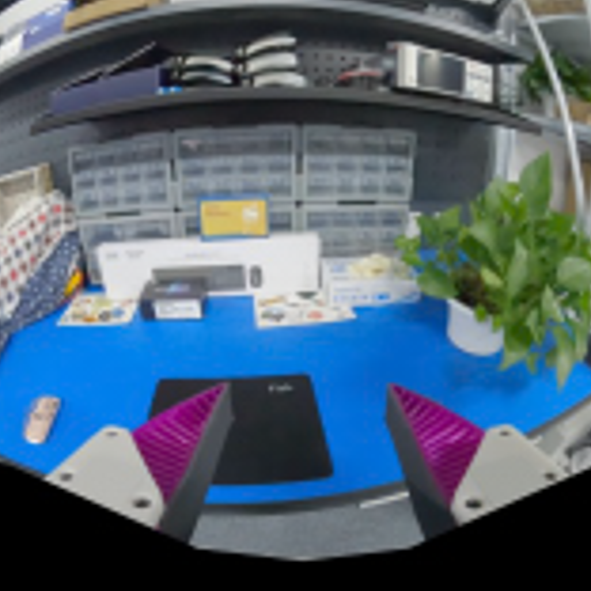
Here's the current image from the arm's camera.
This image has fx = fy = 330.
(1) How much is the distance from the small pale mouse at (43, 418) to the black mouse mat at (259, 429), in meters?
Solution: Roughly 0.365 m.
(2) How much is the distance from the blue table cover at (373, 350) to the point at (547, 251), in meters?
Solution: Roughly 0.368 m.
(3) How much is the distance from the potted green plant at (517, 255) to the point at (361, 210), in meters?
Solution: Roughly 0.464 m.
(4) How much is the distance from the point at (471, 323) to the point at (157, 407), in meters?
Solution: Roughly 0.558 m.
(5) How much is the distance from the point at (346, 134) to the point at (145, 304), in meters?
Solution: Roughly 0.590 m.
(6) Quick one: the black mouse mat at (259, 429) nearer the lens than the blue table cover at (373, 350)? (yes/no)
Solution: Yes.
